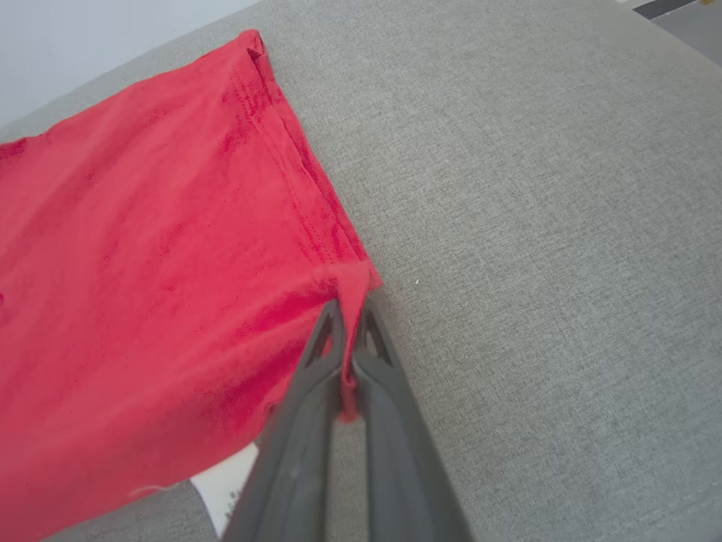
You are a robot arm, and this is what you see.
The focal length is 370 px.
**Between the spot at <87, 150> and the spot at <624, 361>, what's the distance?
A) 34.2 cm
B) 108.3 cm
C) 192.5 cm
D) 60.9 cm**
A

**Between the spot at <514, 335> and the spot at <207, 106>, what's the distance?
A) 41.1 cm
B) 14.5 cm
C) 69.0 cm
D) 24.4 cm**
D

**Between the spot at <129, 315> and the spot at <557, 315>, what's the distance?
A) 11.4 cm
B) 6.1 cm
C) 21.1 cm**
C

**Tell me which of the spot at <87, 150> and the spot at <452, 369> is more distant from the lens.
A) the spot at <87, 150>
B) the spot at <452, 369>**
A

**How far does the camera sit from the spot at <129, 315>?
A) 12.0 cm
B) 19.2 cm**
B

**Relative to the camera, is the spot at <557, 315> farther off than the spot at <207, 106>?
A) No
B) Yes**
A

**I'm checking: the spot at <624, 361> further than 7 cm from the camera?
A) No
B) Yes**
B

